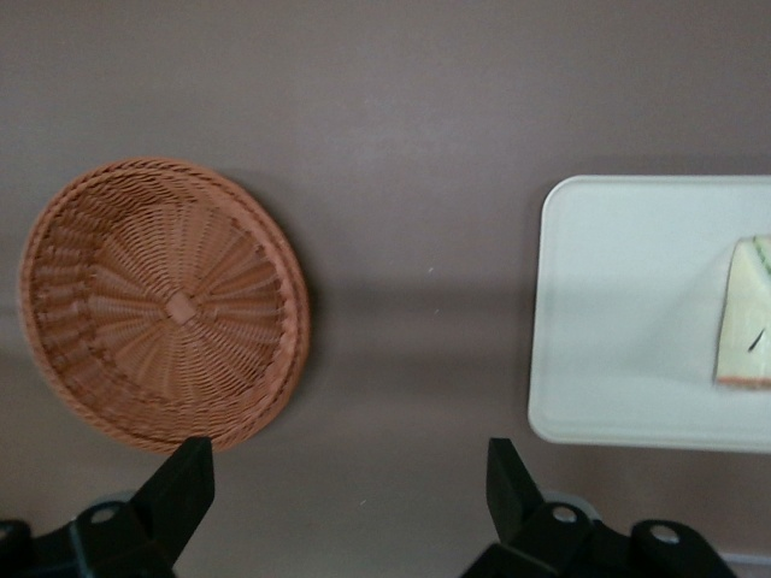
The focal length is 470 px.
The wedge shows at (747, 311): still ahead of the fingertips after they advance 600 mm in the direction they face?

no

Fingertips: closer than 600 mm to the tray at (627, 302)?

yes

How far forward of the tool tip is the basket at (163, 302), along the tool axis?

~329 mm

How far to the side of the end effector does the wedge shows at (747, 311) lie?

right 345 mm

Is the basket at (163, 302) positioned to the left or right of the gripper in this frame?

left

